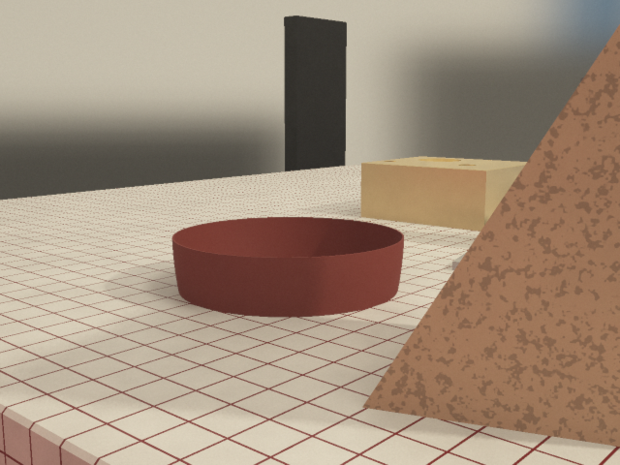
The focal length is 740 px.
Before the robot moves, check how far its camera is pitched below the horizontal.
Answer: 10°
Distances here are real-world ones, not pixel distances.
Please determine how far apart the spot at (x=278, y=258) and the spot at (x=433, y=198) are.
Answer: 0.34 m
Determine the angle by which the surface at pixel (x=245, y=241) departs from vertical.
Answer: 5°
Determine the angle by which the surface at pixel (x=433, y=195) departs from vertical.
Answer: 0°
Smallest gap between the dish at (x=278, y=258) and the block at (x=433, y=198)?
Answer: 0.19 m
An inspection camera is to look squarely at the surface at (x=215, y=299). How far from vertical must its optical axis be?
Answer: 82°
